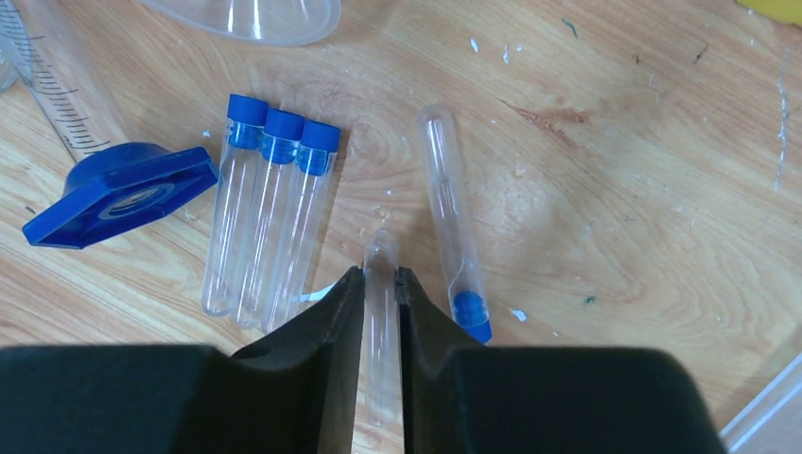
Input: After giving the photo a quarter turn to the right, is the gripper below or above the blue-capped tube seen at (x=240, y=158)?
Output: below
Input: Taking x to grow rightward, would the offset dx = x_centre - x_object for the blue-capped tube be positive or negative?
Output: positive
